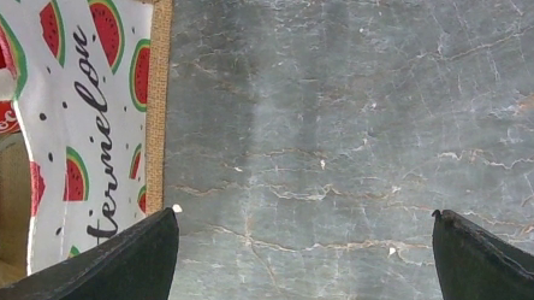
Along the approach vector, what's the offset from the TCP to the bag at pixel column 70, row 112? 7.7 centimeters.
For the bag at pixel column 70, row 112, what's the left/right correction for the gripper? Left 10.8 centimeters.
